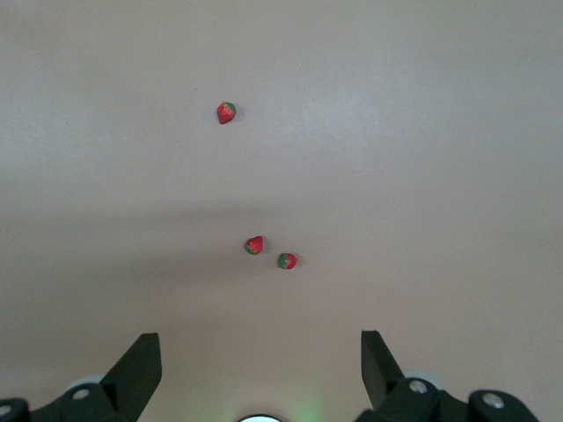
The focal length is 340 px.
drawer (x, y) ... can't see any drawer
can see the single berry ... yes
